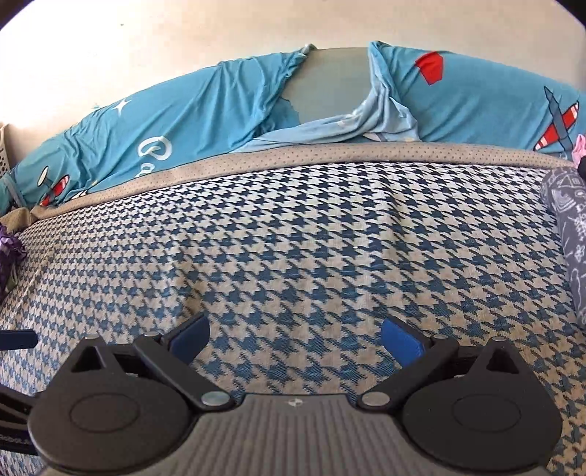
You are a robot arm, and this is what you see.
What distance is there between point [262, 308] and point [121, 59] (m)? 0.591 metres
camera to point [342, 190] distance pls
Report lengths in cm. 30.6 centimetres
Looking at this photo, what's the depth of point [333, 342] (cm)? 18.4 centimetres
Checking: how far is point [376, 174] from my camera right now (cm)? 31.9 centimetres
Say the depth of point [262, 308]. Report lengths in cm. 21.4 centimetres
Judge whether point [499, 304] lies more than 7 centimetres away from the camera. Yes
